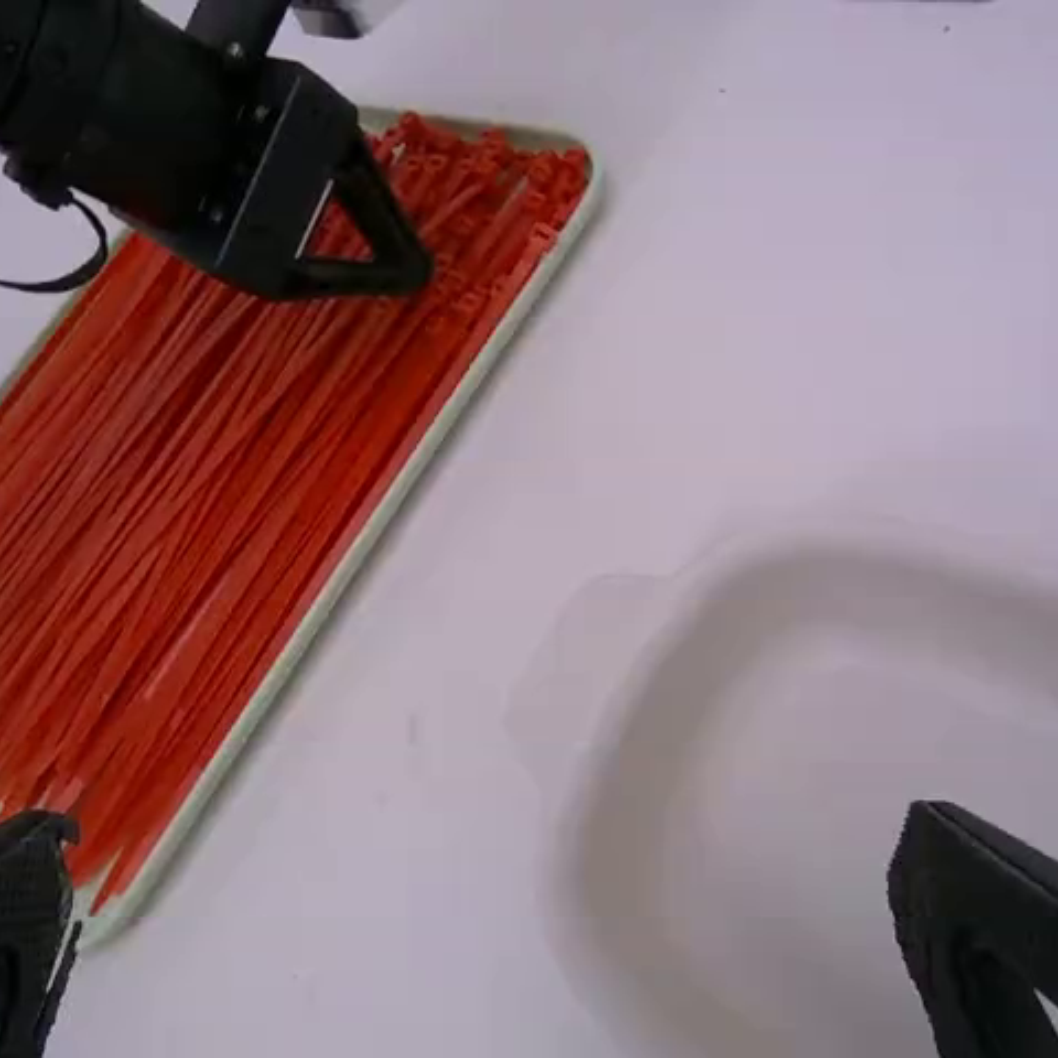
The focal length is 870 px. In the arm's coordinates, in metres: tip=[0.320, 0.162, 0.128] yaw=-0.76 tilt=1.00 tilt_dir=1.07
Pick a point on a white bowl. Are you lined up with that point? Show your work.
White bowl: at (876, 728)
Going straight down, the gripper lands at: (720, 943)
Error right in the picture ≈ 0.048 m
Error up in the picture ≈ 0.051 m
Picture right, in the arm's axes = (cos(yaw), sin(yaw)) = (cos(-0.76), sin(-0.76)) = (0.725, -0.689)
Picture up, in the arm's axes = (-sin(yaw), cos(yaw)) = (0.689, 0.725)
Move = error right × picture right + error up × picture up = 0.048 × (0.725, -0.689) + 0.051 × (0.689, 0.725) = (0.070, 0.004) m
Goal = tip + move = (0.320, 0.162) + (0.070, 0.004) = (0.390, 0.166) m
Distance to move = √(0.070² + 0.004²) = 0.070 m
Lined up (within 0.02 m)? 0.070 ≥ 0.02, so no
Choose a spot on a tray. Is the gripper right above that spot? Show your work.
Tray: at (225, 757)
Going straight down, the gripper lands at: (720, 943)
Error right in the picture ≈ -0.160 m
Error up in the picture ≈ 0.062 m
Picture right, in the arm's axes = (cos(yaw), sin(yaw)) = (cos(-0.76), sin(-0.76)) = (0.725, -0.689)
Picture up, in the arm's axes = (-sin(yaw), cos(yaw)) = (0.689, 0.725)
Move = error right × picture right + error up × picture up = -0.160 × (0.725, -0.689) + 0.062 × (0.689, 0.725) = (-0.073, 0.155) m
Goal = tip + move = (0.320, 0.162) + (-0.073, 0.155) = (0.247, 0.317) m
Distance to move = √((-0.073)² + 0.155²) = 0.171 m
Lined up (within 0.02 m)? 0.171 ≥ 0.02, so no
